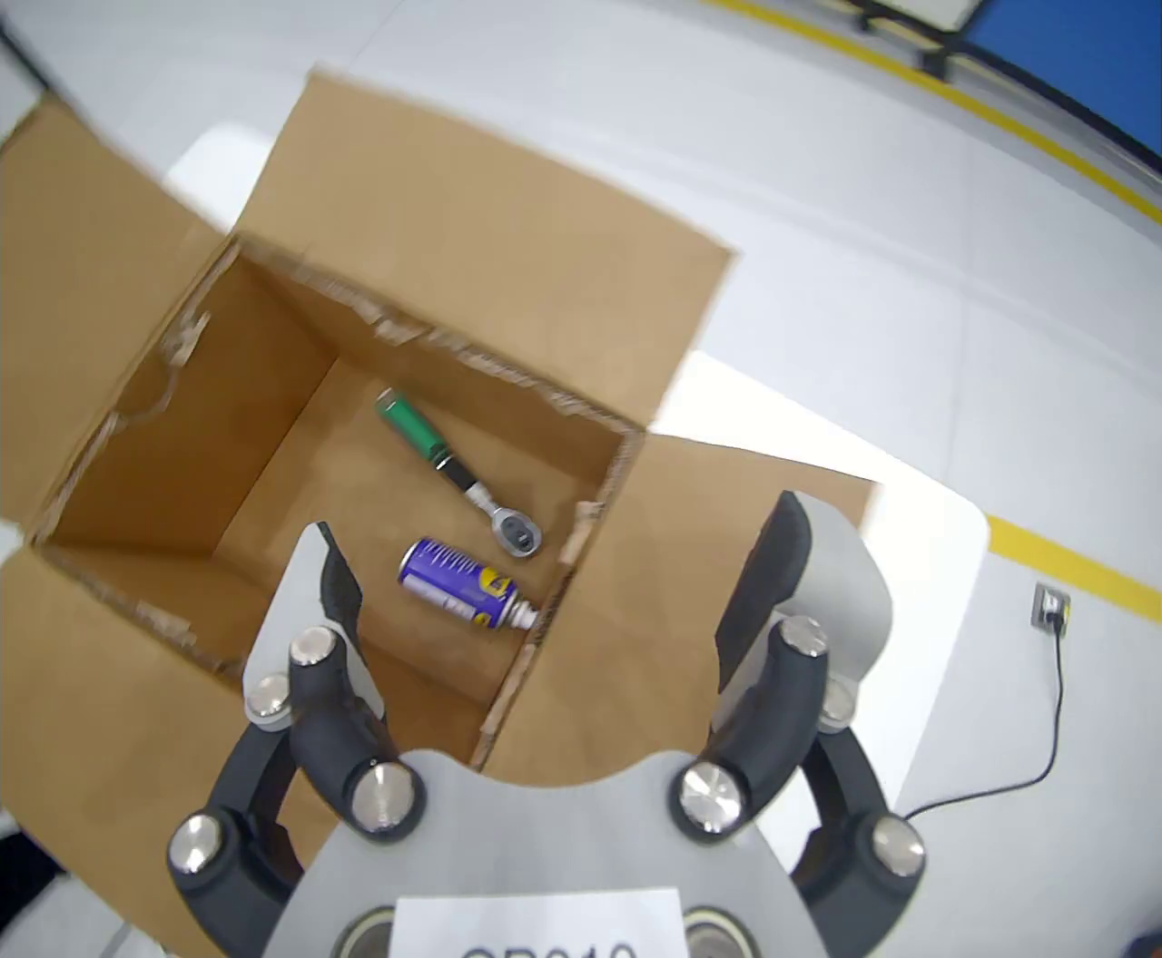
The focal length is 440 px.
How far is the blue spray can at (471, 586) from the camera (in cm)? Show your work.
True size: about 4.4 cm
Edge pixels: (456, 616), (483, 565)
Apparent size = sqrt((483 - 456)^2 + (616 - 565)^2) = 58 px
Distance from the camera = focal length * true size / apparent size = 440 * 4.4 / 58 = 33.4 cm
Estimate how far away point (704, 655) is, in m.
0.208
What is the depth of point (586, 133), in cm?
127.6
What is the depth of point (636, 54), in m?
1.362
